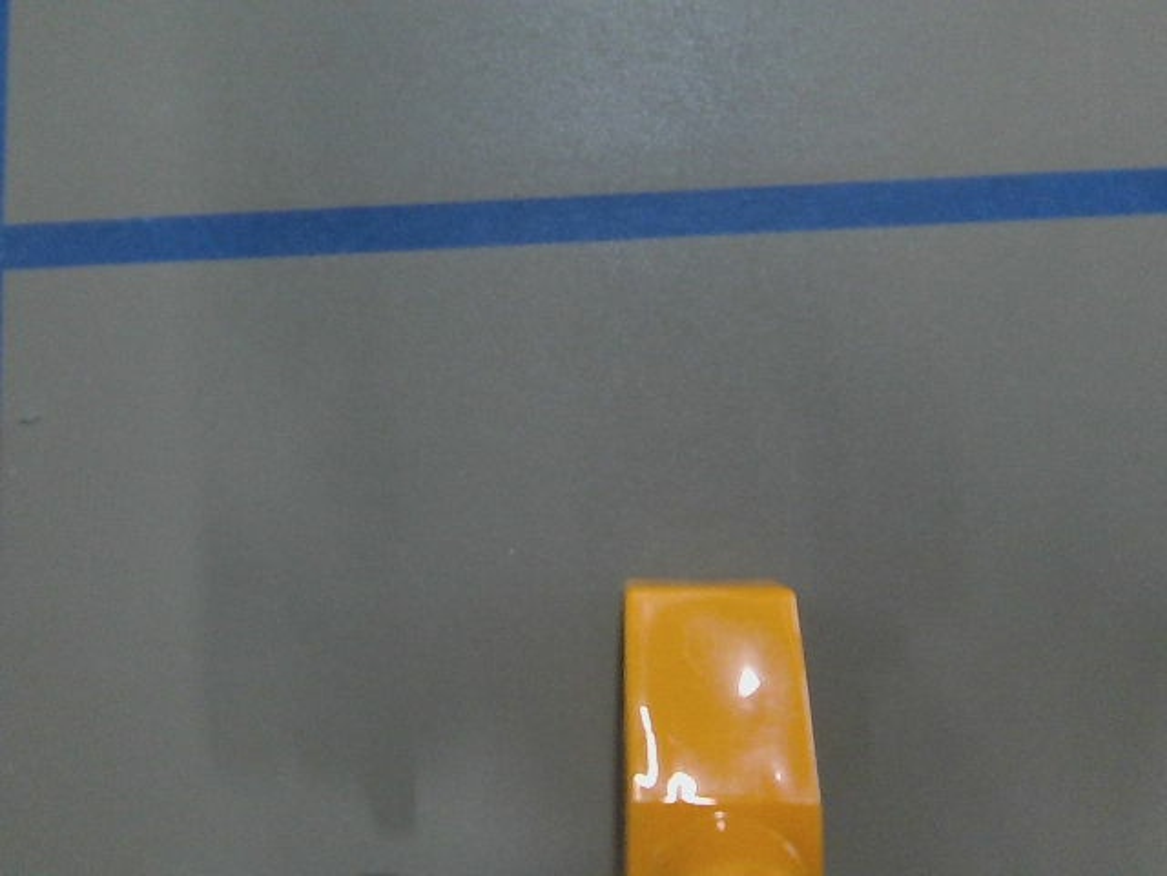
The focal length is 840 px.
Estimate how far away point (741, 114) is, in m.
0.180
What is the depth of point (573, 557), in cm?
17.4
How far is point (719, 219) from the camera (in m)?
0.178
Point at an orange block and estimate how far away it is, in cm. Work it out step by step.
Location: (722, 798)
Edge pixels: (624, 728), (810, 728)
Span in pixels = 810 - 624 = 186 px
Actual span ~ 3.1 cm
Depth = focal length * actual span / span in pixels = 840 * 3.1 / 186 = 14.0 cm
